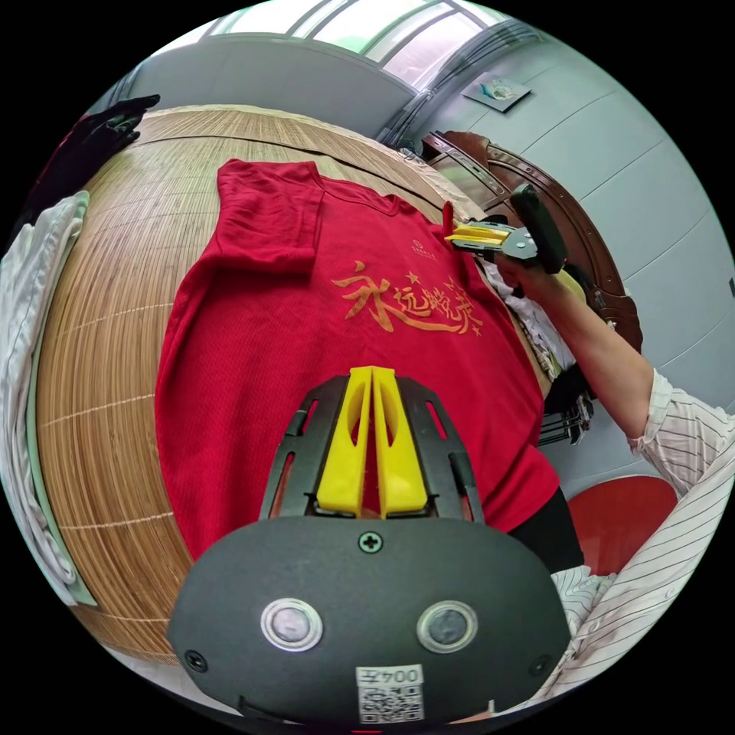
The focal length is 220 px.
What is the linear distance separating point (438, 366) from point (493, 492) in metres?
0.177

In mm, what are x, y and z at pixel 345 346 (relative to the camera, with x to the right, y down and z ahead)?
(-21, -24, 184)

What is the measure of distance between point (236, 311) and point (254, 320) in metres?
0.016

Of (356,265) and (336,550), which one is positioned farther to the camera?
(356,265)

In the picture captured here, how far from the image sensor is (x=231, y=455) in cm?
10.4

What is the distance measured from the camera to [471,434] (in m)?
0.220

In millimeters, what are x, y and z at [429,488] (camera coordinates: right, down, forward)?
(20, 38, 64)

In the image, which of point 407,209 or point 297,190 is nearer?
point 297,190

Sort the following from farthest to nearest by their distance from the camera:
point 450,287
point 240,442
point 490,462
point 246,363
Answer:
point 450,287 → point 490,462 → point 246,363 → point 240,442

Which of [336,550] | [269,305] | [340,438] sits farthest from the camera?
[269,305]

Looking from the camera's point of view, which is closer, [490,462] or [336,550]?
[336,550]

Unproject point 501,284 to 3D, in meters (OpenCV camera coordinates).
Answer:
(0.381, -0.261, 0.532)

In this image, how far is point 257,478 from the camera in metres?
0.110

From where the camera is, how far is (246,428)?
0.382 feet

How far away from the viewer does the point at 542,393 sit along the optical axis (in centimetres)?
44.6

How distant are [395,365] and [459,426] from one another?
0.097m

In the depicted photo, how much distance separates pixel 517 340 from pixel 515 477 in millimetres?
313

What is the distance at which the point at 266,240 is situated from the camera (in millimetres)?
177

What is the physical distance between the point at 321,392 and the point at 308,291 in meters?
0.123

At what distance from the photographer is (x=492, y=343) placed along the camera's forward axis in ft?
1.166

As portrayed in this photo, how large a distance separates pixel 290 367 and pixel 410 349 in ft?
0.423

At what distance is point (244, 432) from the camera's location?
11.5 centimetres

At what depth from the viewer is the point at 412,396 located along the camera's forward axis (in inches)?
4.00
